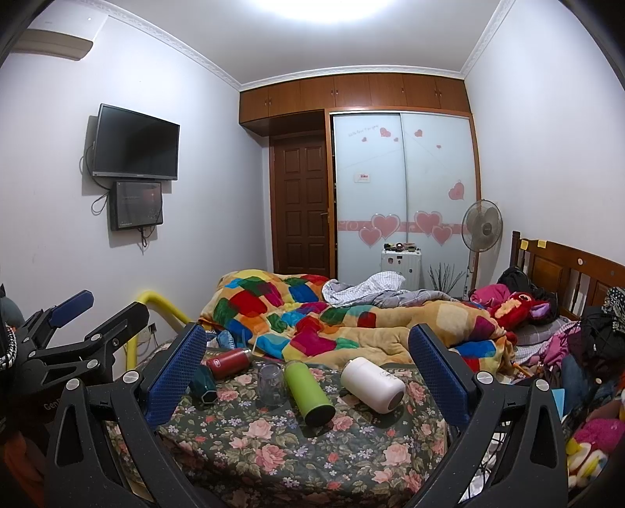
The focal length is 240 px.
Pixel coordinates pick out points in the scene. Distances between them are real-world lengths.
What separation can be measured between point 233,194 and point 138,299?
1.530m

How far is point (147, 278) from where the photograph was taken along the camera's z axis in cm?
137.1

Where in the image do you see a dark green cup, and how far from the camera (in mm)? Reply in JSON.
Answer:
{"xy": [203, 383], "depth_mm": 466}

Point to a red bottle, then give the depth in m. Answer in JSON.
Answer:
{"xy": [227, 362], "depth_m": 0.564}

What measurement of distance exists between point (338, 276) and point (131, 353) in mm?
2002

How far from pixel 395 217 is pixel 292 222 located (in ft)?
4.582

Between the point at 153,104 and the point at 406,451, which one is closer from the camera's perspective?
the point at 406,451

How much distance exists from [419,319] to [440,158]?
74.45 inches

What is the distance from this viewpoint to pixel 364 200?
227.5cm

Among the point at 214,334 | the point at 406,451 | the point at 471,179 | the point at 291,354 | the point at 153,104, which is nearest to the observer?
the point at 406,451

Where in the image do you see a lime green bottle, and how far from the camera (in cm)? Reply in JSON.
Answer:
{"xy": [309, 393], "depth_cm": 43.6}

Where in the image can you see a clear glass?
(272, 385)

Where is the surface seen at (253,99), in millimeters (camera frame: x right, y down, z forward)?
(-595, -1836, 2302)

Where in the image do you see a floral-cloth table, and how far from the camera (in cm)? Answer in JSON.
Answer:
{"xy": [274, 449], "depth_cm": 34.6}

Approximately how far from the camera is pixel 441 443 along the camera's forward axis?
348 millimetres

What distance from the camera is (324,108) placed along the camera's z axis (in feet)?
7.003

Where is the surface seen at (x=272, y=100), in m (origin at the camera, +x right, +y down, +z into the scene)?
(-0.364, -1.751, 2.254)

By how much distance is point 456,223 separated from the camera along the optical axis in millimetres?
2029

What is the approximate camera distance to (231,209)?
7.940 feet

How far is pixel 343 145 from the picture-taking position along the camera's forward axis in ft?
7.274

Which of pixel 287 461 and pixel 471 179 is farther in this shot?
pixel 471 179

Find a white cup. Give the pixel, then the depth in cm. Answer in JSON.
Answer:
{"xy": [372, 384], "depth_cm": 42.5}

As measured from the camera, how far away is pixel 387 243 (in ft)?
7.482
